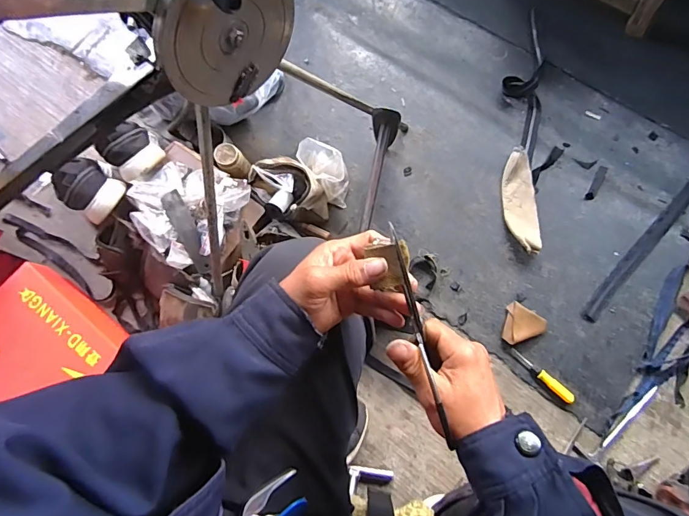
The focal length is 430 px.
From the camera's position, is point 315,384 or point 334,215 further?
point 334,215

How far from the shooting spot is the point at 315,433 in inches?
17.00

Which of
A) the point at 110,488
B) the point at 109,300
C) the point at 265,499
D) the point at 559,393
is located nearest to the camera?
the point at 110,488

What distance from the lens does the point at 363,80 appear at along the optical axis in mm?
900

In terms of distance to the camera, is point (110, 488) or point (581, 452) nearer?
point (110, 488)

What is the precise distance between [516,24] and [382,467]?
0.921 m

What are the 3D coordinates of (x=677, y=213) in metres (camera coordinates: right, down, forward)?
(0.625, -0.084, 0.764)

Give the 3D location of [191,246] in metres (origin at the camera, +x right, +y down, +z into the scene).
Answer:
(-0.258, -0.020, 0.748)

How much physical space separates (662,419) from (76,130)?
0.920 metres

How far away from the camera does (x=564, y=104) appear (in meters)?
0.855

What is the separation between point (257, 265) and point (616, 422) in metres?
0.644

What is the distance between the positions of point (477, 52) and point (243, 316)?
0.809 meters

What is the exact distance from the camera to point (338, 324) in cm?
43.2

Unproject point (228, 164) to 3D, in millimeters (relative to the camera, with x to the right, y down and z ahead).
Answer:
(-209, -170, 790)

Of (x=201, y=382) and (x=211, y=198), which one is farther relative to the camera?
(x=211, y=198)

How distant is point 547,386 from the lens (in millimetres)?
720

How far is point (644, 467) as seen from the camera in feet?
2.167

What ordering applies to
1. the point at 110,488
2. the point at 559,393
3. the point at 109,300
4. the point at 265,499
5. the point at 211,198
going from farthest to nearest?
1. the point at 109,300
2. the point at 559,393
3. the point at 211,198
4. the point at 265,499
5. the point at 110,488

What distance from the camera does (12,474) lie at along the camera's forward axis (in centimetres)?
26.2

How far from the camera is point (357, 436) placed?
2.296ft

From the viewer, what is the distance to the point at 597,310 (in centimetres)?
74.5

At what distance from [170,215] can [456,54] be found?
665 mm

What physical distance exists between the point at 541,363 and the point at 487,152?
41.9 centimetres
